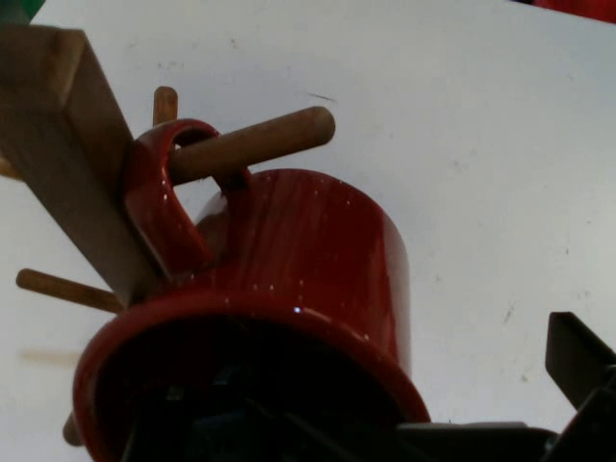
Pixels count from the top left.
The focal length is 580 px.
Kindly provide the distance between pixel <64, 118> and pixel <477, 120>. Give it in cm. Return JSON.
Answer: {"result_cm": 43.8}
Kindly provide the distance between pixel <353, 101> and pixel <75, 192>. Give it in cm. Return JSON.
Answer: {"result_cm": 39.5}
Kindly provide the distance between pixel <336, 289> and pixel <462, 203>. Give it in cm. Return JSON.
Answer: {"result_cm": 33.9}
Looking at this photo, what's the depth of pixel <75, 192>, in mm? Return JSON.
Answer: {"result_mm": 156}
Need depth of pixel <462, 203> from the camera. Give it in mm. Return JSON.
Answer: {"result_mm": 474}
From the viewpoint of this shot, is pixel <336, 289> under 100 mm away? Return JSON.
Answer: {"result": false}
